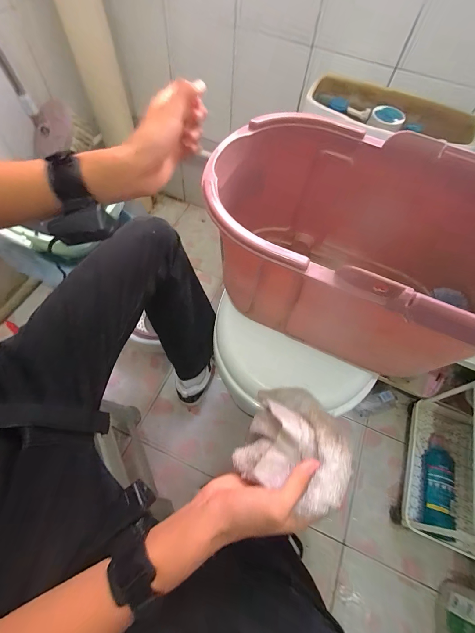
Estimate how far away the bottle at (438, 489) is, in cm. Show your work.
Endpoints: (438, 438), (438, 527)
Actual size ≈ 21.9 cm
Size in pixels = 527 − 438 = 89 px
Focal length ≈ 290 px
Distance = focal length × actual size ÷ size in pixels = 290 × 21.9 ÷ 89 = 71.4 cm
